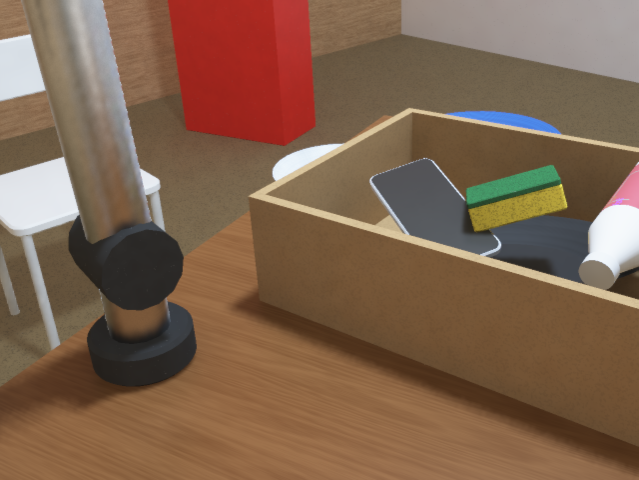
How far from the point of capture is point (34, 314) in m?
2.468

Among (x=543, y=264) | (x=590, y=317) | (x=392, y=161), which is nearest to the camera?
(x=590, y=317)

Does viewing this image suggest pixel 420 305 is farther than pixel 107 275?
Yes

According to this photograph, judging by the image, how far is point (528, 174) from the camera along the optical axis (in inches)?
29.06

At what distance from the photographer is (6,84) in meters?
2.223

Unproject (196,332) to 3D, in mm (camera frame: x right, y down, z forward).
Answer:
(-122, 91, 751)

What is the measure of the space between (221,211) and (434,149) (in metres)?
2.207

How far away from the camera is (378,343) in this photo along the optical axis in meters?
0.712

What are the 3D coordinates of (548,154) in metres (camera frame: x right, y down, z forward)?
(0.255, -0.095, 0.844)

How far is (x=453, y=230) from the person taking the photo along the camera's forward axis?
0.729m

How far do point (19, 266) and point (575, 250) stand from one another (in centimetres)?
239.1

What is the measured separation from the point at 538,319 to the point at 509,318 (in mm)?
25

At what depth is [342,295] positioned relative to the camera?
28.17 inches

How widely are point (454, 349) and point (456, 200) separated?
16.8 cm

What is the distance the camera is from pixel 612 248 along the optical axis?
0.638 metres

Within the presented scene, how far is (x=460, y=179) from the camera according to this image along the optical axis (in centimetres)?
92.9

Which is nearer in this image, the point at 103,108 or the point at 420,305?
the point at 103,108
